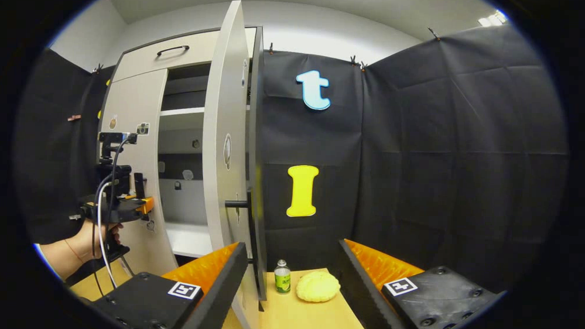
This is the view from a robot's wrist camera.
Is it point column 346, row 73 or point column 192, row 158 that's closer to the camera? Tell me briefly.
That's point column 192, row 158.
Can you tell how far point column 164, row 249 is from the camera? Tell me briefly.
35.2cm.
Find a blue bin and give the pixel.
This photo doesn't show any blue bin.
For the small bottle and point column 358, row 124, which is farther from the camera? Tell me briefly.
Point column 358, row 124 is farther.
